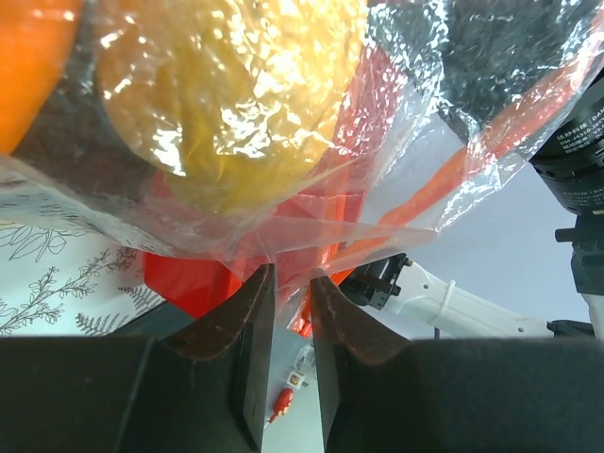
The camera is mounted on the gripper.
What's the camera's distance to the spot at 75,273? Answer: Its depth is about 19.8 centimeters.
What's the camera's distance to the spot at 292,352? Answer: Its depth is about 79.4 centimeters.
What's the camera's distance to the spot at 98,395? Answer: Its depth is about 3.0 centimeters.
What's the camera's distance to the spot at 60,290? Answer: Its depth is about 19.3 centimeters.
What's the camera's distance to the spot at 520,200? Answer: Its depth is about 67.5 centimeters.
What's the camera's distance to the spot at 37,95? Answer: Its depth is about 6.8 centimeters.
